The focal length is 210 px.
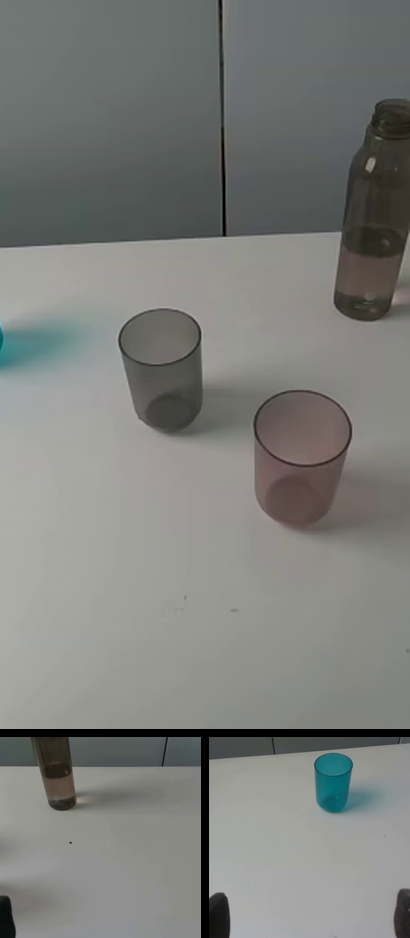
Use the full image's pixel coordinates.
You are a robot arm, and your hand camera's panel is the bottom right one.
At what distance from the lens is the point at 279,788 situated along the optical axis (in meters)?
0.53

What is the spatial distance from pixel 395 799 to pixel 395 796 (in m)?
0.01

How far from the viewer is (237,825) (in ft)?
1.51

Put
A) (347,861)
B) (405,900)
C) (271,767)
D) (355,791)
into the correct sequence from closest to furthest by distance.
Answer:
(405,900)
(347,861)
(355,791)
(271,767)

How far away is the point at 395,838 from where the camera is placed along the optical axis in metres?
0.44

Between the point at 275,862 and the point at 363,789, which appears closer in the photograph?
the point at 275,862

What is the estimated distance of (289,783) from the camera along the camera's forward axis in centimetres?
54.4

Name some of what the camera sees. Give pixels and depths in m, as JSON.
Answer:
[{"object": "teal cup", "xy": [333, 782], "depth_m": 0.411}]

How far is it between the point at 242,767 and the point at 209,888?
1.214ft

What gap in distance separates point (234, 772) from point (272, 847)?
29.1 centimetres

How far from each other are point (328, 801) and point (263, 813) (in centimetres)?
15.3

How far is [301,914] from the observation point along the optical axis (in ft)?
1.14

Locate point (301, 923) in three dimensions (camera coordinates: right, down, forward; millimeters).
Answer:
(-13, 137, 339)

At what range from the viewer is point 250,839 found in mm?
437

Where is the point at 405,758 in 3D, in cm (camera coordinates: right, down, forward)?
(27.4, -22.7, 60.0)

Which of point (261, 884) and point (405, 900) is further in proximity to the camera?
point (261, 884)

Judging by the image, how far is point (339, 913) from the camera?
348mm

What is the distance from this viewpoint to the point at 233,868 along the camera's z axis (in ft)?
1.30
